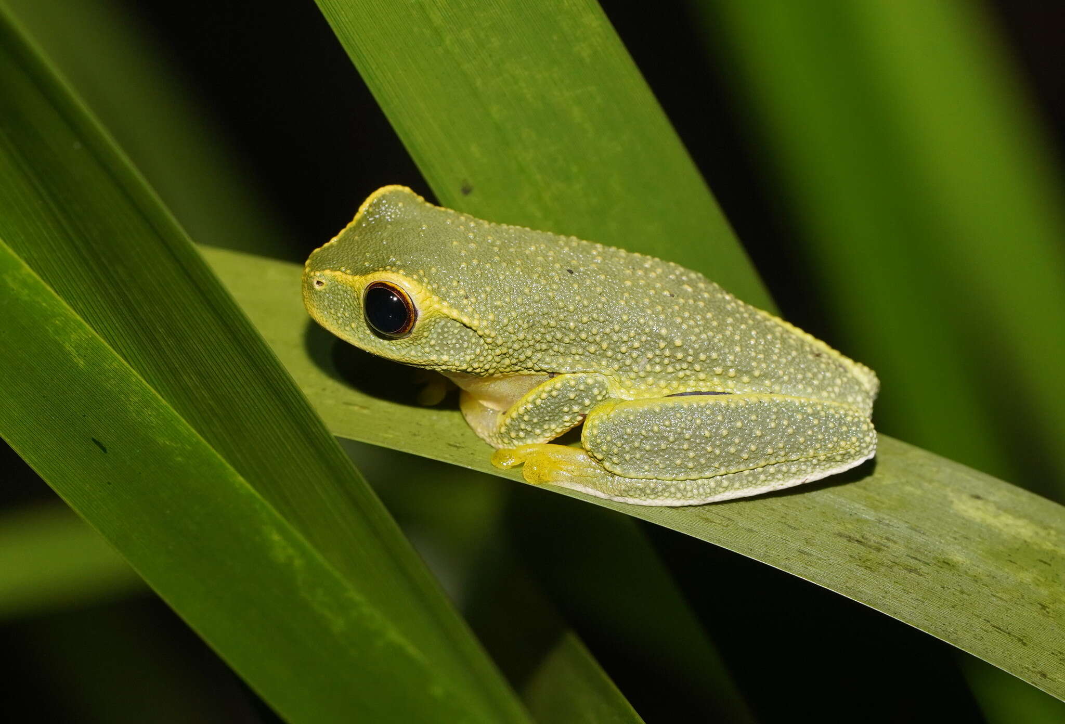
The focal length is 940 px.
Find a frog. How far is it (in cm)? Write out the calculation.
Position in the image: (592, 356)
Endpoints: (311, 254), (873, 454)
Size in pixels = sqrt((873 - 311)^2 + (454 - 254)^2) = 597 px
Physical size ≈ 3.9 cm
Depth = focal length * physical size / size in pixels = 940 * 3.9 / 597 = 6.1 cm
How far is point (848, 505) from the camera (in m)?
0.057
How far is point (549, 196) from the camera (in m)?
0.059
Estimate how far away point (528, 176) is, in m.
0.058
